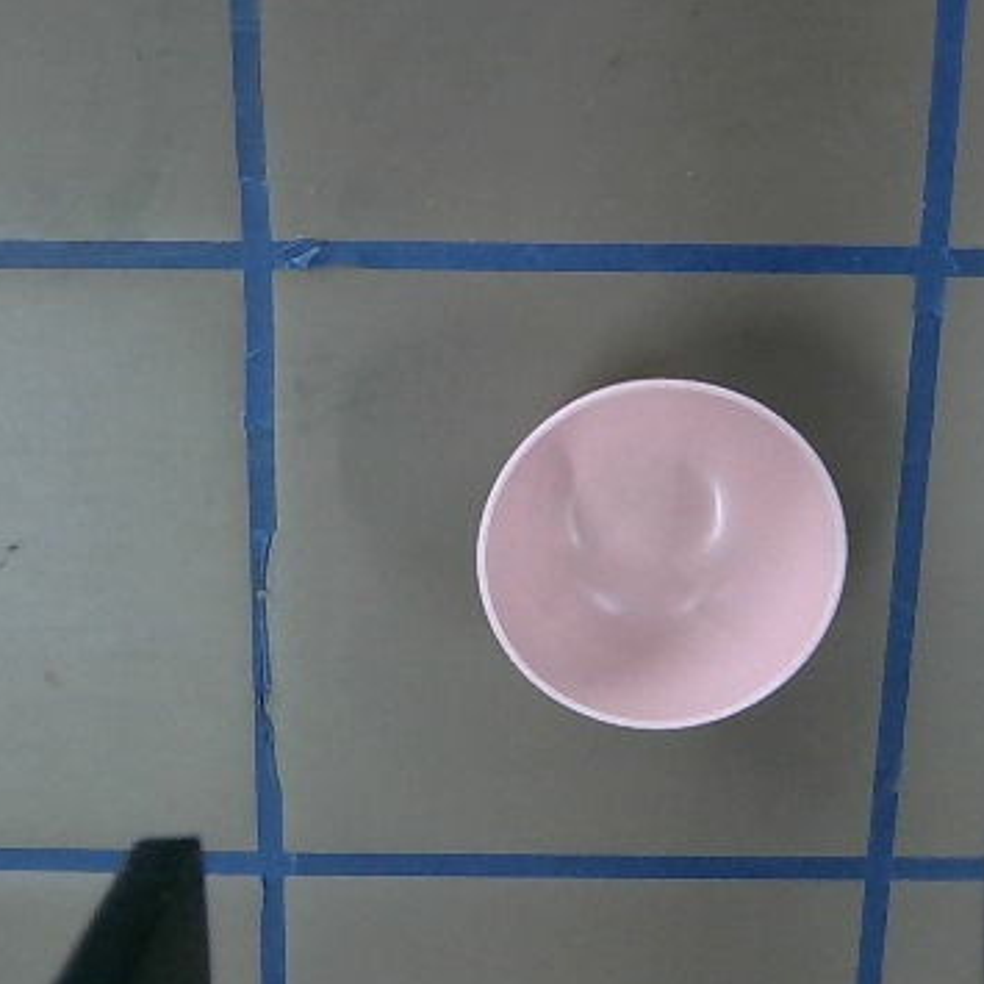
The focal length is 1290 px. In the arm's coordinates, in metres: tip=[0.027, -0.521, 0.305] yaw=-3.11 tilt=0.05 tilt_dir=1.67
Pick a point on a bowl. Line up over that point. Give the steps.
Bowl: at (663, 525)
Going straight down, the gripper lands at: (534, 453)
Gap right in the picture ≈ 0.048 m
Gap up in the picture ≈ -0.038 m
Picture right, in the arm's axes = (cos(yaw), sin(yaw)) = (cos(-3.11), sin(-3.11)) = (-1.000, -0.032)
Picture up, in the arm's axes = (-sin(yaw), cos(yaw)) = (0.032, -1.000)
Move = gap right · picture right + gap up · picture up = 0.048 · (-1.000, -0.032) + (-0.038) · (0.032, -1.000) = (-0.049, 0.036) m
New position = tip + move = (0.027, -0.521) + (-0.049, 0.036) = (-0.022, -0.485) m
Length of the move = √((-0.049)² + 0.036²) = 0.061 m
Lined up before the move (within 0.02 m)? 0.061 ≥ 0.02, so no
